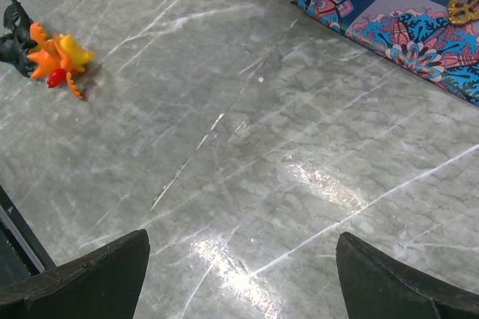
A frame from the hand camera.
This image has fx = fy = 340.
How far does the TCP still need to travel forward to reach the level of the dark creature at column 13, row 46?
Still 11.6 inches.
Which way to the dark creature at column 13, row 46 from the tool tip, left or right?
Hmm, left.
